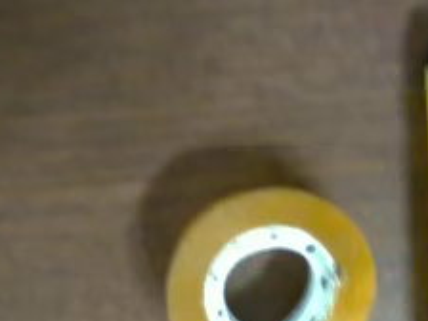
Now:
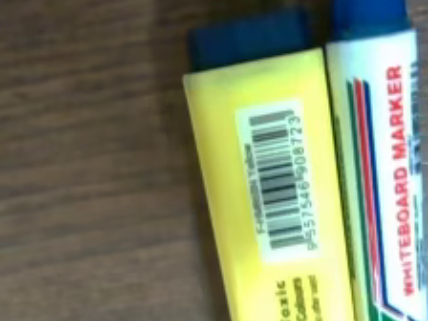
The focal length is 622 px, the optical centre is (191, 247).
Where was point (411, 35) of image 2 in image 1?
out of view
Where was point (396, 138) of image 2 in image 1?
out of view
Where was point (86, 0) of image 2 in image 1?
[357, 16]
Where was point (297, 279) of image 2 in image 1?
out of view
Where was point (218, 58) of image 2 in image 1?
out of view
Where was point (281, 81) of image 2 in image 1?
out of view
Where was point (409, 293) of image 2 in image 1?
out of view
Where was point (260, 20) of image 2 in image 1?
out of view
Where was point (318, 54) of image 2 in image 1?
out of view
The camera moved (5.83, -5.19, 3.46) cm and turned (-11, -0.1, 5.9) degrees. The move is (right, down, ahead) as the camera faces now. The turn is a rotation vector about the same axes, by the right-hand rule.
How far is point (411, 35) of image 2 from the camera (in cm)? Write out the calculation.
In image 1: out of view, so can't triangulate
Depth ≈ 10.8 cm
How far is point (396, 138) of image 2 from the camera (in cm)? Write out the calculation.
In image 1: out of view, so can't triangulate
Depth ≈ 11.3 cm
